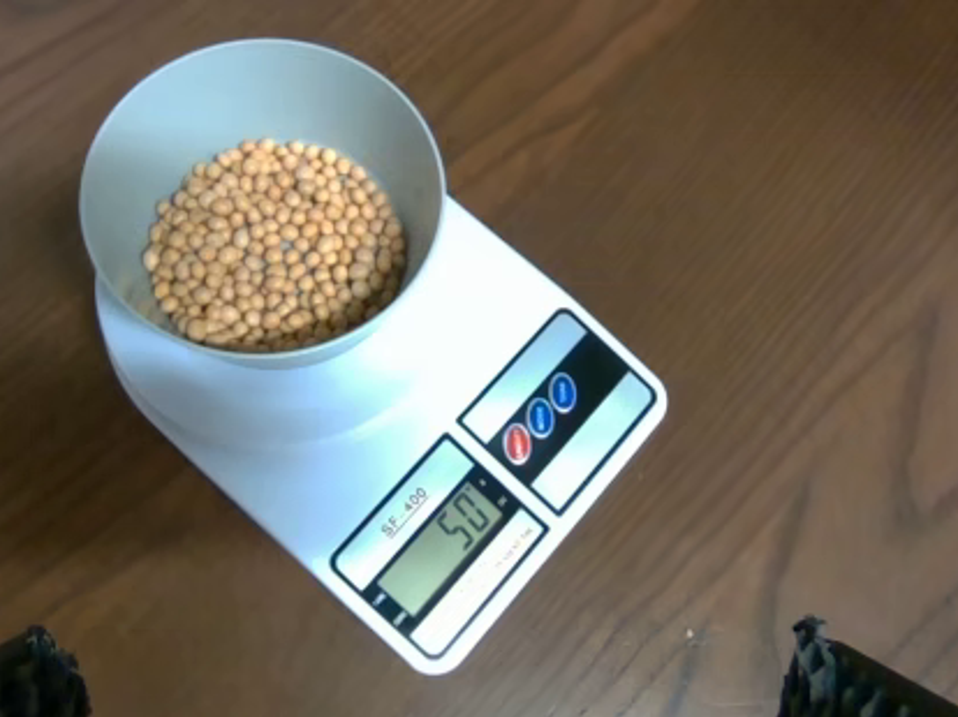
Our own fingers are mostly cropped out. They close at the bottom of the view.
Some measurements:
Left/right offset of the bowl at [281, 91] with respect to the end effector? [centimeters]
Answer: 5.7 cm left.
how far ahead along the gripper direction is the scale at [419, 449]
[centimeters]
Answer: Around 18.5 cm.
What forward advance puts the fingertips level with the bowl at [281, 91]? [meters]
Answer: Around 0.235 m.
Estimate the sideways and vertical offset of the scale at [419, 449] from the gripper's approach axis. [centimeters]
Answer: 0.5 cm left, 6.7 cm down.
